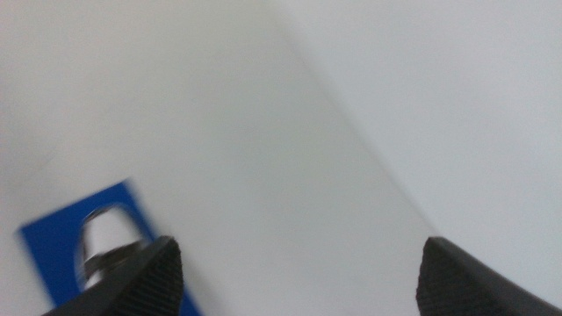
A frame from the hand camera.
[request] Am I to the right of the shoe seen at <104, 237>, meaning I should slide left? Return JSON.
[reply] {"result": true}
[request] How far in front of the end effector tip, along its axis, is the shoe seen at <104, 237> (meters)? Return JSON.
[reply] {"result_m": 0.222}
